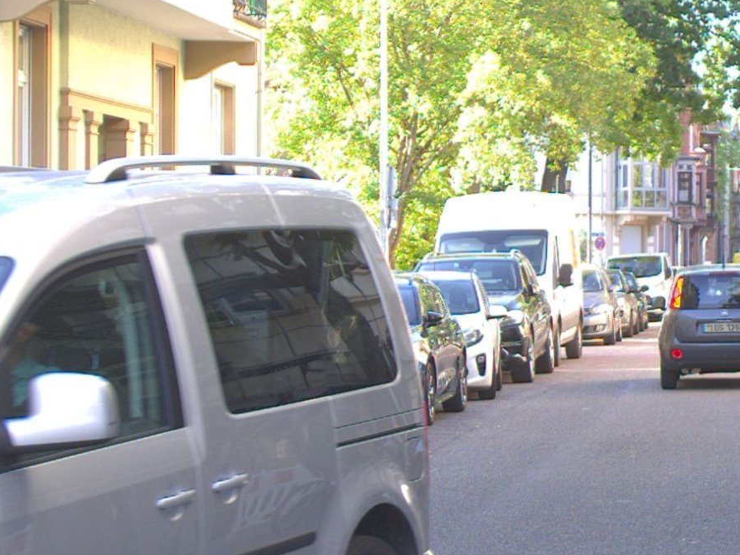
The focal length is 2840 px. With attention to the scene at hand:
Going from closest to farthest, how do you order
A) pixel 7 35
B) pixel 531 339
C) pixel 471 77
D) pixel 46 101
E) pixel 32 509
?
pixel 32 509 → pixel 7 35 → pixel 46 101 → pixel 531 339 → pixel 471 77

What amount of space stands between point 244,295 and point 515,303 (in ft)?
81.7

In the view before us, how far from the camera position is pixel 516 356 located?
32.5 metres

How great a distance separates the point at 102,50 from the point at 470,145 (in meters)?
28.6

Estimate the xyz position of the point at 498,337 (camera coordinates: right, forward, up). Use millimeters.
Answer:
(1468, 32515, -687)

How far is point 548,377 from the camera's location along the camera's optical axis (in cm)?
3709

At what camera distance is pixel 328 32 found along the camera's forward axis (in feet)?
197

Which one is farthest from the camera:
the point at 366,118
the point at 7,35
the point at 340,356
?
the point at 366,118

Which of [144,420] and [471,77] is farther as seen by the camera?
[471,77]

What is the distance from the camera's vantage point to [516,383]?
3242cm

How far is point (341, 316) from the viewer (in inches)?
350

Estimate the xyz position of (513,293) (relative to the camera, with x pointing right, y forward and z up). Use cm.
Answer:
(177, 3494, -20)

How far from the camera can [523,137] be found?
212 feet

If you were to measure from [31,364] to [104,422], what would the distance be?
297mm

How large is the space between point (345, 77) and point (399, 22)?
2602mm

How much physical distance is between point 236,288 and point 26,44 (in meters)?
20.5

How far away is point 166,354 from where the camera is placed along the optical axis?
835 cm

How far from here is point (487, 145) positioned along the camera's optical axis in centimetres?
5946

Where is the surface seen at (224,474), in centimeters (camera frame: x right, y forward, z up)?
(-41, 805, -55)

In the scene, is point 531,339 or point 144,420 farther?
point 531,339

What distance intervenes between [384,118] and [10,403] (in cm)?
5396

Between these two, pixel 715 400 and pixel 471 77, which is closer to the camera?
pixel 715 400

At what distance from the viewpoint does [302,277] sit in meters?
8.81
